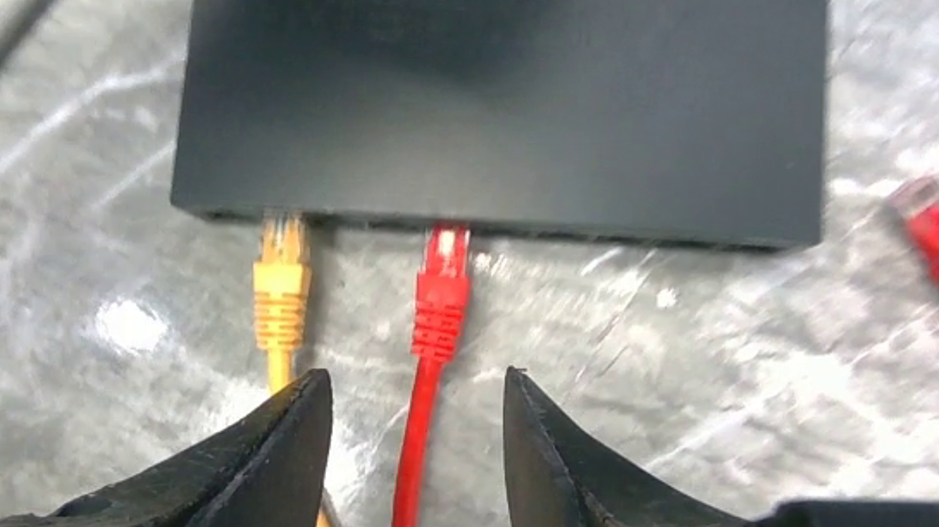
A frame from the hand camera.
Q: Sweeping the black switch away from the yellow plug at pixel column 279, row 266 means moving it which way in the image, right or left?
A: right
Q: If the photo were flipped horizontally, which side would the yellow plug at pixel column 279, row 266 be on, right or left?
A: right
Q: If objects in the photo were listed from top to bottom, which of the red plug at pixel column 443, row 283 or the black switch would come earlier?
A: the black switch
Q: In pixel coordinates with the origin at the top-left and y increasing downward, which has the larger y value: the yellow plug at pixel column 279, row 266 or the black switch?
A: the yellow plug
